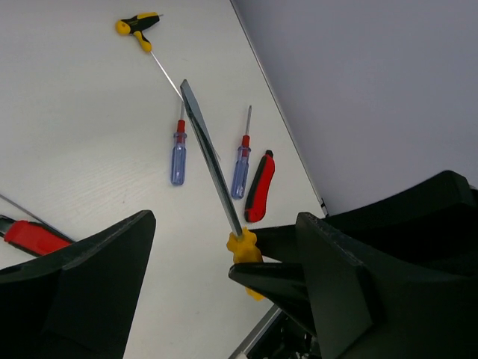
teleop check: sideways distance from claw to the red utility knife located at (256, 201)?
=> Right 0.040 metres.
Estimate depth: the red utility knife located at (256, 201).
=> 0.512 metres.
